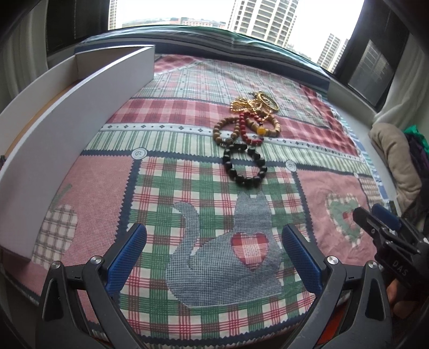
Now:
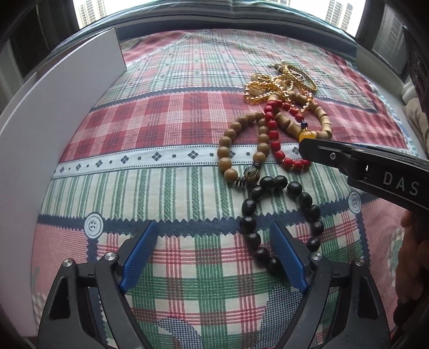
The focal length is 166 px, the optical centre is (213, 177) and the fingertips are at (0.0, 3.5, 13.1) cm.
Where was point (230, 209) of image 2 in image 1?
[217, 154]
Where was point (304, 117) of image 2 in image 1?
[263, 123]
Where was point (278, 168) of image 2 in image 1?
[243, 142]
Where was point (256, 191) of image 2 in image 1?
[231, 146]
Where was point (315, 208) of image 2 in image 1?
[262, 159]
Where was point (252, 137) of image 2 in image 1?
[231, 128]
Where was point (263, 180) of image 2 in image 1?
[235, 143]
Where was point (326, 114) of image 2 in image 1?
[279, 123]
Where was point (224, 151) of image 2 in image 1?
[216, 129]
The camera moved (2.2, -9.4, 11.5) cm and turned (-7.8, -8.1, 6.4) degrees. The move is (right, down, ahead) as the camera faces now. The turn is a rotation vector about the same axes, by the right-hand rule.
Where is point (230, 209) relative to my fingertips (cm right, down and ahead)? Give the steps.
Same point in image 1: (217, 154)
Lens distortion: small
With the camera's turn undone = (217, 154) rotated by (7.8, 8.1, -6.4) degrees = (237, 128)
Shift in y = 128 - 209 = -81 px
Pixels from centre = 128 - 177 = -49 px
Depth = (focal length * move down - pixels from centre * move ahead) / shift = (166 * (-9.4) - (-49) * 11.5) / (-81) = (-1560.4 - (-563.5)) / (-81) = -996.9 / (-81) = 12.3 cm
Right of the camera = (x - centre x) * depth / focal length = (230 - 213) * 12.3 / 166 = 1.3 cm
Down from the camera = (y - centre y) * depth / focal length = (209 - 177) * 12.3 / 166 = 2.4 cm
From the fingertips = (right, down, depth) - fingertips = (1.3, 2.4, 12.3) - (0.0, 3.5, 13.1) = (1.3, -1.1, -0.8) cm
Would closing now pinch that exact spot? maybe
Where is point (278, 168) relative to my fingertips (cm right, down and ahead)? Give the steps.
Same point in image 1: (243, 142)
Lens distortion: small
With the camera's turn undone = (243, 142) rotated by (7.8, 8.1, -6.4) degrees = (264, 111)
Shift in y = 111 - 168 = -57 px
Pixels from centre = 111 - 177 = -66 px
Depth = (focal length * move down - pixels from centre * move ahead) / shift = (166 * (-9.4) - (-66) * 11.5) / (-57) = (-1560.4 - (-759)) / (-57) = -801.4 / (-57) = 14.1 cm
Right of the camera ≈ 5.9 cm
Down from the camera ≈ -0.8 cm
From the fingertips = (right, down, depth) - fingertips = (5.9, -0.8, 14.1) - (0.0, 3.5, 13.1) = (5.9, -4.3, 1.0) cm
Would closing now pinch that exact spot? no
